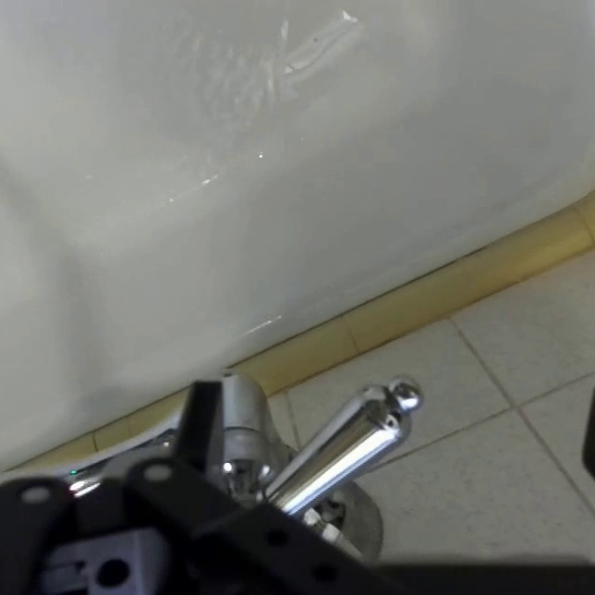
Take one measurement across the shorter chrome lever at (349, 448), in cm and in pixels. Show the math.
Physical span ~ 1.8 cm
Opposite edges: (326, 426), (369, 468)
Span in pixels = sqrt((369 - 326)**2 + (468 - 426)**2) = 60 px
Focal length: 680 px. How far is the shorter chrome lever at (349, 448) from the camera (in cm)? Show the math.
Depth = focal length * physical span / span in pixels = 680 * 1.8 / 60 = 20.4 cm
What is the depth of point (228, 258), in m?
0.50
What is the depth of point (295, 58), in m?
0.50
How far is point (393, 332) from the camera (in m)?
0.42
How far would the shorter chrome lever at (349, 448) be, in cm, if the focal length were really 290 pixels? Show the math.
Depth = focal length * physical span / span in pixels = 290 * 1.8 / 60 = 8.7 cm
